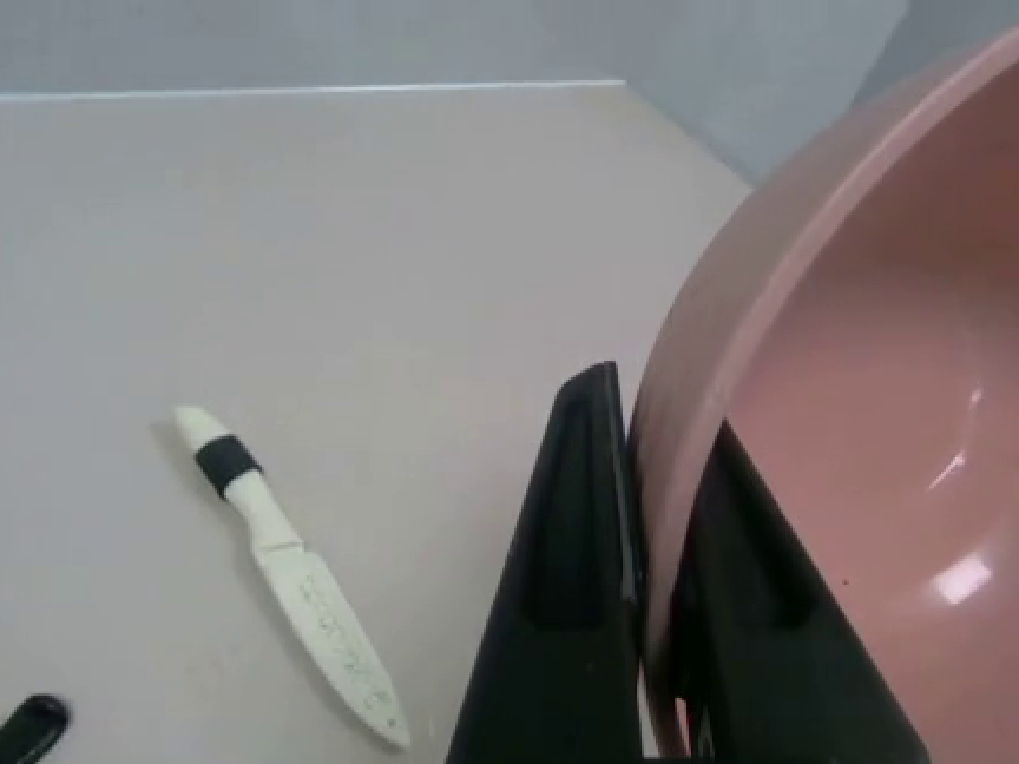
If the black-handled utensil at (x=3, y=755) and the cream knife at (x=291, y=578) were packed in a box in reverse order from how the photo shows them, which side would the cream knife at (x=291, y=578) be on, right or left?
=> left
With the camera turned upside down around its lens axis, which side of the black-handled utensil at (x=3, y=755) would the cream knife at (x=291, y=578) be on, left or right?
=> left
If you faced the camera, which of your ears, left or right, would be nearer to the bowl at (x=1006, y=425)?
=> left
